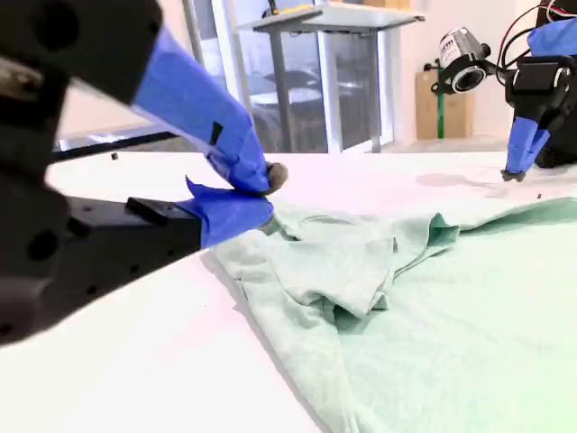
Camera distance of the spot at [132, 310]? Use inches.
8.3 inches

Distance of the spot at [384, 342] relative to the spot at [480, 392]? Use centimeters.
4.0 centimeters

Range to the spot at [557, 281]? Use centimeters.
19.9 centimeters

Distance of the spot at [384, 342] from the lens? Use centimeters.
16.4 centimeters

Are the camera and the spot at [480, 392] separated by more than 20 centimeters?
no

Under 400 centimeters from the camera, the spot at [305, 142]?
yes

